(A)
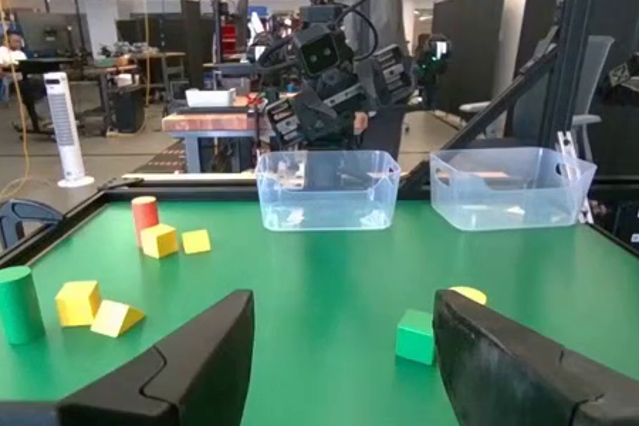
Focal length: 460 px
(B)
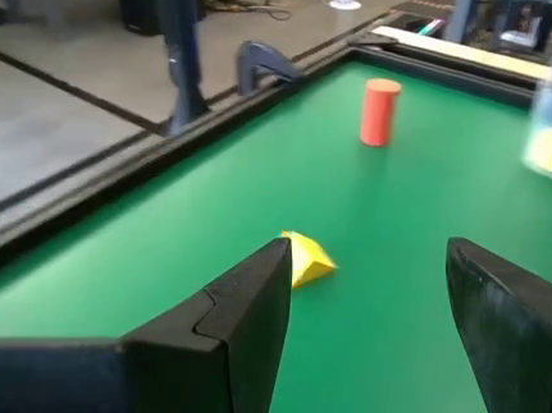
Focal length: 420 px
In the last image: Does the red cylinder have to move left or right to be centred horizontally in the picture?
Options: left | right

left

